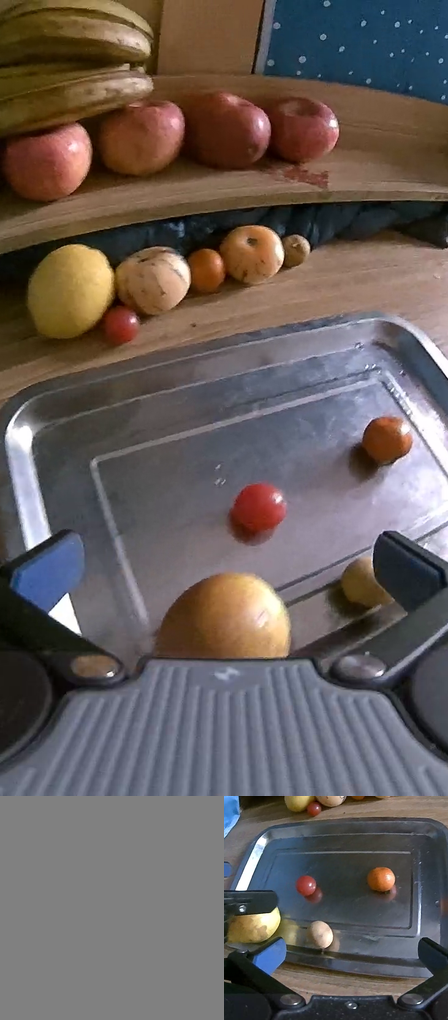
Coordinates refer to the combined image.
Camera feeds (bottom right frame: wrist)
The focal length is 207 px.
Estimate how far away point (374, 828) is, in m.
0.278
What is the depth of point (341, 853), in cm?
27.6
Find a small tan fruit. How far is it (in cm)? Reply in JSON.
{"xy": [322, 933], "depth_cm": 20.3}
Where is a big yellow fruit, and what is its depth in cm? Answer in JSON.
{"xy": [255, 926], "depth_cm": 20.2}
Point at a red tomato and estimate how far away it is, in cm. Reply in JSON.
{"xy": [306, 885], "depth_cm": 24.2}
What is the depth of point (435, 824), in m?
0.252
